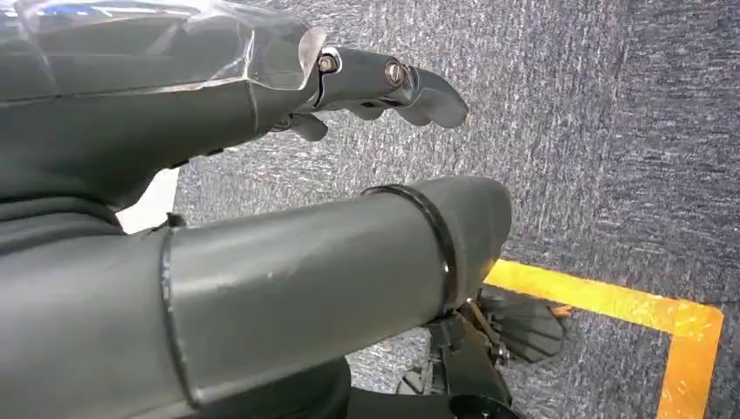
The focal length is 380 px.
<question>Distance, pixel <240, 163> to pixel <482, 78>?
A. 615 mm B. 302 mm</question>
<answer>A</answer>
<question>What distance is pixel <352, 138> from the camera at?
A. 372 mm B. 765 mm</question>
<answer>B</answer>
<question>farther from camera: pixel <593, 305> or pixel <482, 78>?
A. pixel <482, 78> B. pixel <593, 305></question>
<answer>A</answer>
